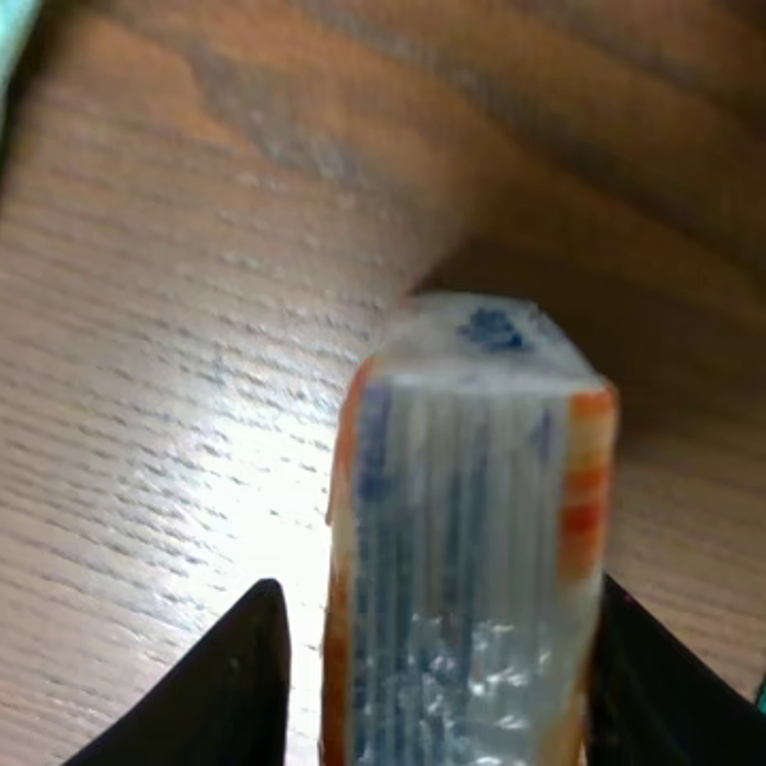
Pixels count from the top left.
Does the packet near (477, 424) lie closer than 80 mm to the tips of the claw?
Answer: yes
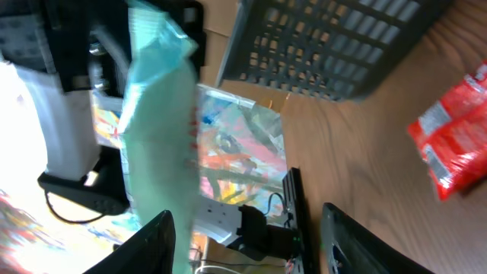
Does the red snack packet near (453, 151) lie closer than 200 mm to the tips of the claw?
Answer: no
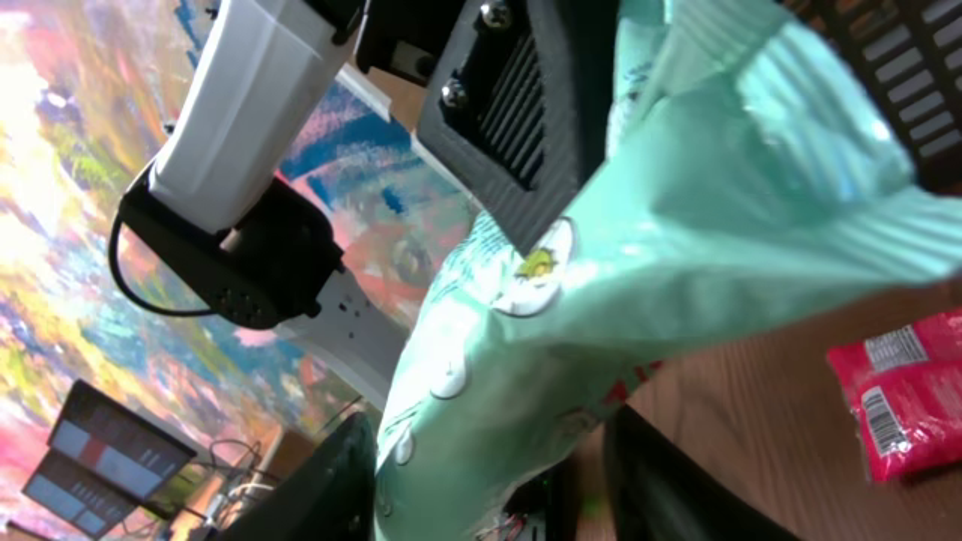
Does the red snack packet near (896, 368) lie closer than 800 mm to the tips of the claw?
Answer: yes
